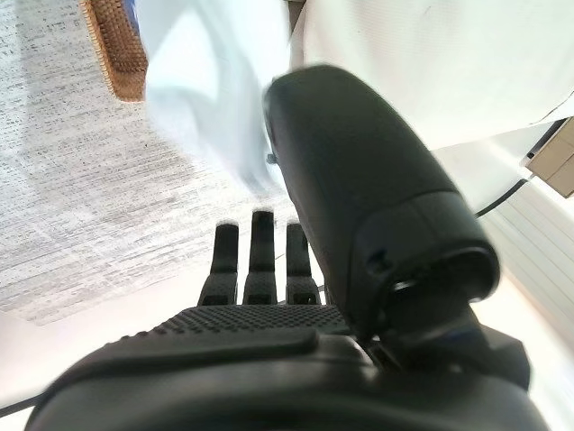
how far away is point (319,54) from point (339,59)
Answer in cm. 3.6 cm
Tell me how far into the scene point (339,59) sits, measured from the camera. Answer in cm. 47.1 cm
Is point (369,77) in front of point (88,342), as seen from the camera? (Y/N) Y
